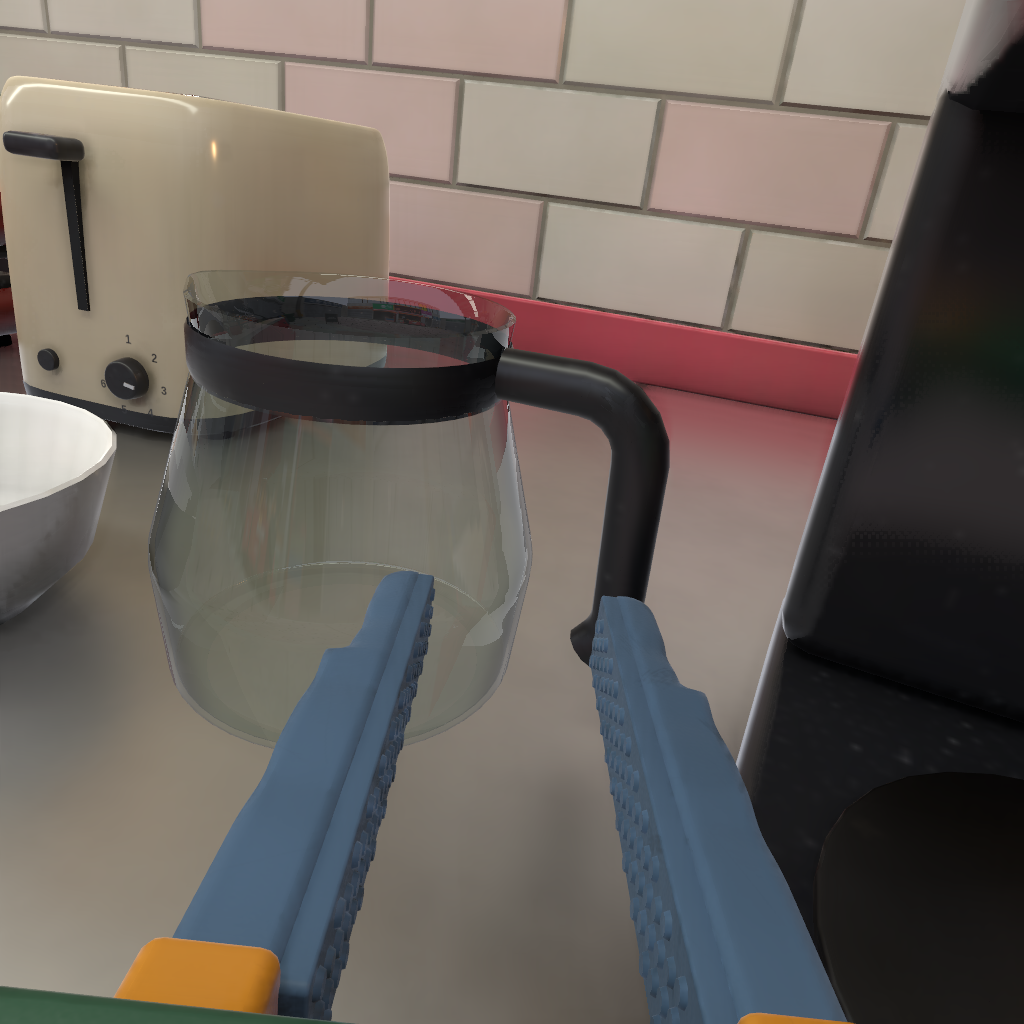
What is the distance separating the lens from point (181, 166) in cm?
40.2

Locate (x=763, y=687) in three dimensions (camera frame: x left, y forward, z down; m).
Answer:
(-0.081, 0.243, 0.056)

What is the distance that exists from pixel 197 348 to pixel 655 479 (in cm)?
13.4

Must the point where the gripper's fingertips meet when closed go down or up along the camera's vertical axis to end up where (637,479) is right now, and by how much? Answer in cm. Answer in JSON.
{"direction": "up", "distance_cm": 3.3}

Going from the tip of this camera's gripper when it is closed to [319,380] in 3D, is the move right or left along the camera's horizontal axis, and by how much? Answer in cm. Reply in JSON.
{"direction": "left", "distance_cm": 5.0}

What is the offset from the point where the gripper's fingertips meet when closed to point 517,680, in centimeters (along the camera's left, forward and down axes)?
(-0.2, 11.9, 4.0)

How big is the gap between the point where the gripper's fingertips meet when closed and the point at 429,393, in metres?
0.072

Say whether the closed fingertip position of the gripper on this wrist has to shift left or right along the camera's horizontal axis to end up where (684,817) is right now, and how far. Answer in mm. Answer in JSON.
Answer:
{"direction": "right", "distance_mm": 22}

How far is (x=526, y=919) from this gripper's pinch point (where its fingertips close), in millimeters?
87

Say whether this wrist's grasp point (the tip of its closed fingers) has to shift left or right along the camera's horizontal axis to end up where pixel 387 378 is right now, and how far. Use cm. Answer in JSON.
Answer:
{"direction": "left", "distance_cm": 3.3}

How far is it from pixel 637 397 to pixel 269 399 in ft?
0.333

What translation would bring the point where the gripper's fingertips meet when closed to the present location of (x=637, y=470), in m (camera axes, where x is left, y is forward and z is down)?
(-0.036, 0.054, -0.036)

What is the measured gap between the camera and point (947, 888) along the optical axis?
0.171 meters

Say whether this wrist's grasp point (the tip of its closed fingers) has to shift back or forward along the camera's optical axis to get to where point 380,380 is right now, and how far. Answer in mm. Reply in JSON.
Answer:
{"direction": "forward", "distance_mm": 31}

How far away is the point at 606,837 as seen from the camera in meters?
0.223

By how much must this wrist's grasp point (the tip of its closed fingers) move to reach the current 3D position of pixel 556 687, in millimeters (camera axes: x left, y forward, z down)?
(-16, 118, 42)

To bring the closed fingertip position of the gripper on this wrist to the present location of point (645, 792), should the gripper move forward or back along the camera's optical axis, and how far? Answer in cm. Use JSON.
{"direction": "back", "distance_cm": 6.3}

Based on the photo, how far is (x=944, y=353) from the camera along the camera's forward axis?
20.5 cm

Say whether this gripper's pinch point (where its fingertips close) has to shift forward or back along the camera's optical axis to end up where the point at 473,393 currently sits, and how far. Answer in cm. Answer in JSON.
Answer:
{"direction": "forward", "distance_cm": 5.0}
